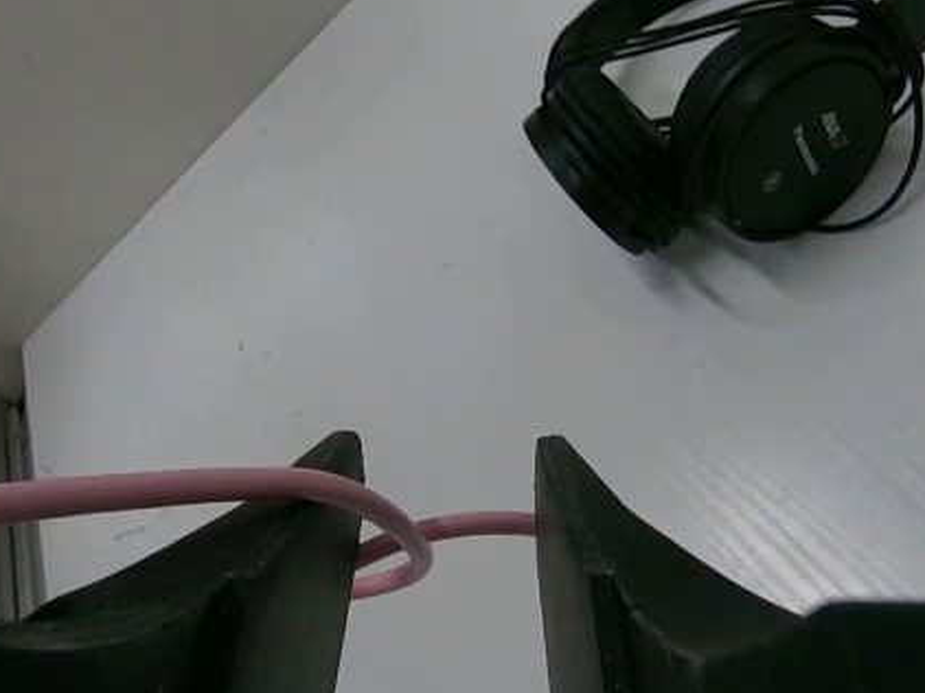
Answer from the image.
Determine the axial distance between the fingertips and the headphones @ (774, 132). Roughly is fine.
~5 inches
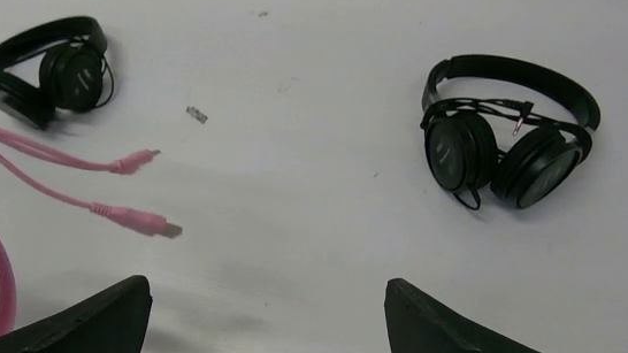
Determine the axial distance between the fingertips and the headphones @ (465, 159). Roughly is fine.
~8 inches
